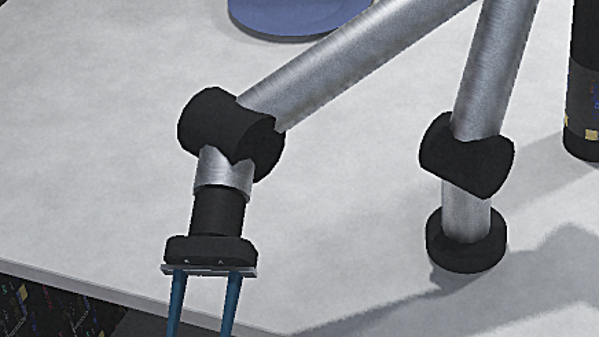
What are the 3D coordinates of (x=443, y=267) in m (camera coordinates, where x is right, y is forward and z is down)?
(0.177, 1.323, 0.122)

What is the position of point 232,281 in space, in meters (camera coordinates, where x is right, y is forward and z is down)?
(-0.064, 1.062, 0.109)

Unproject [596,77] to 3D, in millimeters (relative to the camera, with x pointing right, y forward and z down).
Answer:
(381, 1350, -115)

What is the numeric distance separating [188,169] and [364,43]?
1.549ft

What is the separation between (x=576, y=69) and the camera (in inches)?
53.82

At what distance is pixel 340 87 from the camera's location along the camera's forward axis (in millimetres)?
1129

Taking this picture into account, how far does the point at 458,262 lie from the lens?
1302 millimetres

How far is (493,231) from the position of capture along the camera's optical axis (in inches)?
51.91

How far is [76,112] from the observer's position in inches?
64.35

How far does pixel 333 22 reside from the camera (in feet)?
5.67

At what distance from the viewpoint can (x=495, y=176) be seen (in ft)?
4.05

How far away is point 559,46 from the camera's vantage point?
164.9 centimetres

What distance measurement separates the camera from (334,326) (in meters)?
1.28
